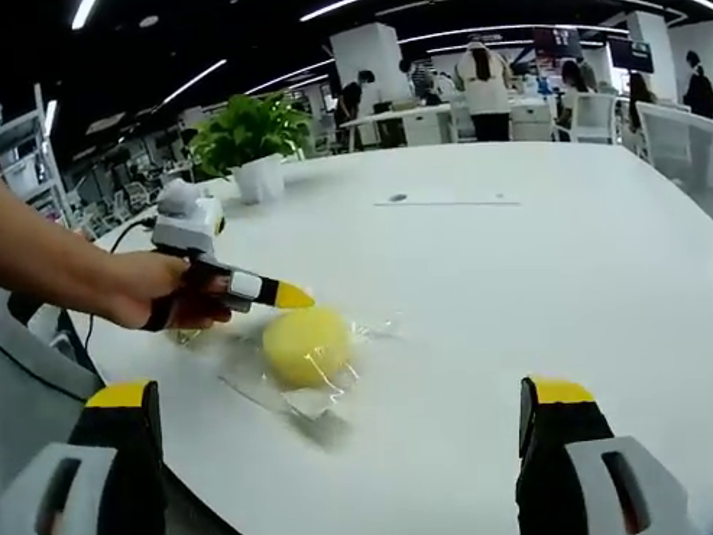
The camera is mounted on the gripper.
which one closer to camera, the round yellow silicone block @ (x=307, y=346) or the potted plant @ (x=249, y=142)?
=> the round yellow silicone block
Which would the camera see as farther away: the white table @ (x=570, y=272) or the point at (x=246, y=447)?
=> the white table @ (x=570, y=272)
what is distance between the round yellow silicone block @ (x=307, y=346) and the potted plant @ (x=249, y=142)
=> 70.5 cm
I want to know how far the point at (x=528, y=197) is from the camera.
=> 55.9 cm
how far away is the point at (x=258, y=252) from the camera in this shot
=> 57.4 cm
